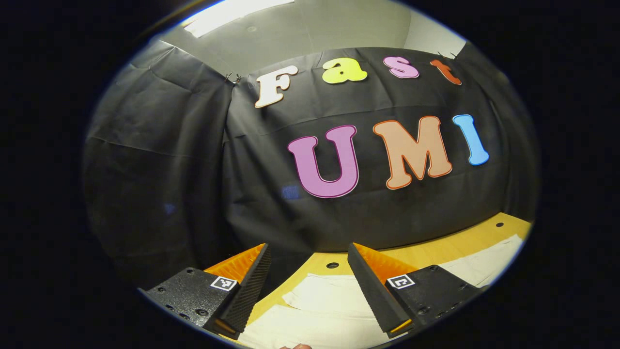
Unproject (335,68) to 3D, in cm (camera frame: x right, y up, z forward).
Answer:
(14.0, 67.6, 63.6)

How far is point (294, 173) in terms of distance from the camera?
0.679 m

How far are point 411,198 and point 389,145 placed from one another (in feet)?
0.864

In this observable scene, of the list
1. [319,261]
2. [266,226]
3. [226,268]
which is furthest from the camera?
[266,226]

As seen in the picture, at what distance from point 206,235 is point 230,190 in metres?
0.303

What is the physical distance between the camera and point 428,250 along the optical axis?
425 millimetres

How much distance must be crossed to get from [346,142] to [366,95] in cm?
29.3

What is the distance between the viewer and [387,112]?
556 mm

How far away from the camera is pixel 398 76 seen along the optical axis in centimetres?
53.7

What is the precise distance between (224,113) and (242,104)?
13.4cm

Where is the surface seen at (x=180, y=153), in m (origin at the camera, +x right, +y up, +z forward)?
(-0.591, 0.126, 0.517)

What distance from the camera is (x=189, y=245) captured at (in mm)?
489

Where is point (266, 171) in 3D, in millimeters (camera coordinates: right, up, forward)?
(-206, 37, 703)

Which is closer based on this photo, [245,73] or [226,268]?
[226,268]

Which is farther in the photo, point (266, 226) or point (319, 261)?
point (266, 226)

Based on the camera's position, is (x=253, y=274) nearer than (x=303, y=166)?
Yes

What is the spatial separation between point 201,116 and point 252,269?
0.880 metres

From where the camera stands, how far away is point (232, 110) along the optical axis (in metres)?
0.785

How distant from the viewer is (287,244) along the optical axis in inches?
27.68

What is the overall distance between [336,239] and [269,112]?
77.7 centimetres

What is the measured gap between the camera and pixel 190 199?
551mm

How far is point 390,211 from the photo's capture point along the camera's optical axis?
0.567 meters

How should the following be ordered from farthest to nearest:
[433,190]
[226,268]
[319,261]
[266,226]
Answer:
1. [266,226]
2. [319,261]
3. [433,190]
4. [226,268]
